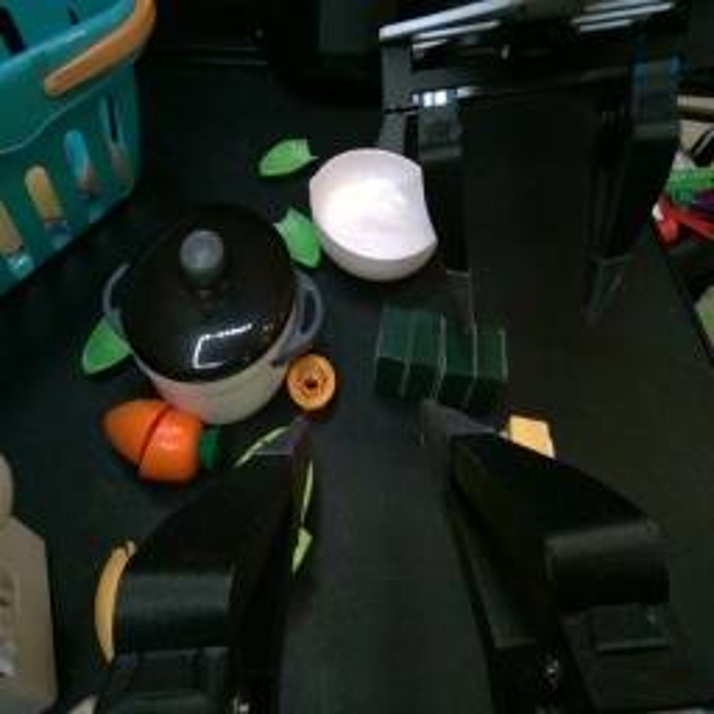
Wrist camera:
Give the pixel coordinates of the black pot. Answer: (202, 308)
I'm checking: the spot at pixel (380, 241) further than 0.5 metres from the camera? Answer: no
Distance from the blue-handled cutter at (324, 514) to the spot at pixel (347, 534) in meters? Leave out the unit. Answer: not found
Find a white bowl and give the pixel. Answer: (372, 213)
